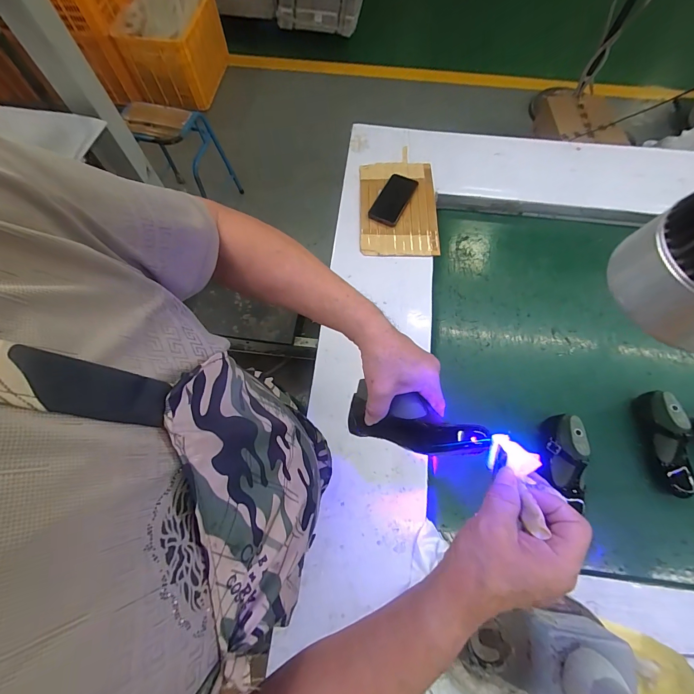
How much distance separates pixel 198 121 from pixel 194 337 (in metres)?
1.864

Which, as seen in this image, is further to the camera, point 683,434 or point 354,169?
point 354,169

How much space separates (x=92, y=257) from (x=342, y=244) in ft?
2.292

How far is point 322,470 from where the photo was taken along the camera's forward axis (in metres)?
0.615

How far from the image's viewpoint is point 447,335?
0.826m

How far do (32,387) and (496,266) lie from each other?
947mm

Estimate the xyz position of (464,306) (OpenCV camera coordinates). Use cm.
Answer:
(29.4, -10.2, 85.8)

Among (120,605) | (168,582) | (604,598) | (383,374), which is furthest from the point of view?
(604,598)

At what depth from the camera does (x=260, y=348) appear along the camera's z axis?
142.7cm

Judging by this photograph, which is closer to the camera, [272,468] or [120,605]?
[120,605]

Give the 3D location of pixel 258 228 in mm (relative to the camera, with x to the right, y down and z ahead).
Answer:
(-101, -135, 389)

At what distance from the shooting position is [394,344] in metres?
0.388

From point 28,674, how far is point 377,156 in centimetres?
114.8

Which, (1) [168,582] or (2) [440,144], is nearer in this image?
(1) [168,582]

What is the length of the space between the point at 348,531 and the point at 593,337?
720 millimetres

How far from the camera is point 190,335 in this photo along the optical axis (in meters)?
0.258

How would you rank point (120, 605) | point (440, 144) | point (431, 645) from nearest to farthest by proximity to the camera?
point (120, 605) < point (431, 645) < point (440, 144)

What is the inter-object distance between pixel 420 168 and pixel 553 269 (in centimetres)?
45.4

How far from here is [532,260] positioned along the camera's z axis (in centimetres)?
90.9

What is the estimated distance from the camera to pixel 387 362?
379 mm

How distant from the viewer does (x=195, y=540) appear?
21.8cm

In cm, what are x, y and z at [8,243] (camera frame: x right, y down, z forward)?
(-16.7, -5.1, 16.8)

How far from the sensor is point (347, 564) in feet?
1.971
